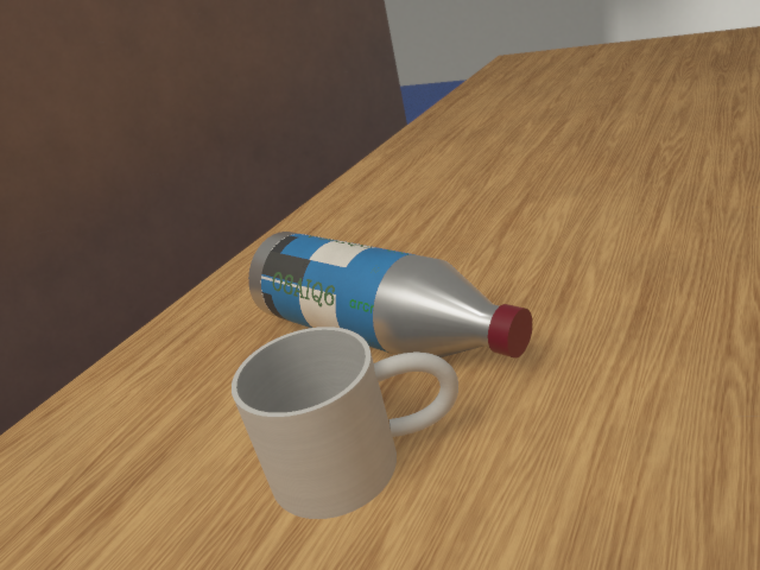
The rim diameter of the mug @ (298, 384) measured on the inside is 7 centimetres.
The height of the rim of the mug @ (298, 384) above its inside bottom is 6 centimetres.
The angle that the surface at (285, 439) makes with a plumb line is 0 degrees.
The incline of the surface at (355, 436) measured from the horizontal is 90 degrees.
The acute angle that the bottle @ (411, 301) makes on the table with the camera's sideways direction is 40 degrees.
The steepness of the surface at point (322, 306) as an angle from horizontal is 77 degrees.
